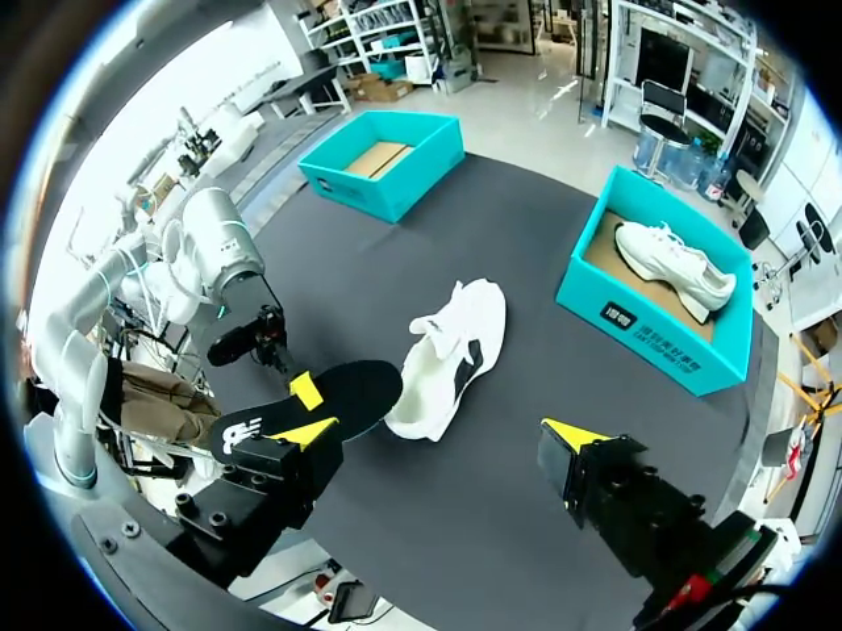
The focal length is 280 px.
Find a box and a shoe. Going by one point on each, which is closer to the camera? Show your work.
Box: at (422, 143), depth ≈ 52.7 cm
Shoe: at (461, 345), depth ≈ 39.0 cm
Depths: 39.0 < 52.7
Closer to the camera: shoe
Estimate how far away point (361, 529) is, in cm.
38.6
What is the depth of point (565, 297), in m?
0.447
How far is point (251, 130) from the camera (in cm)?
127.4
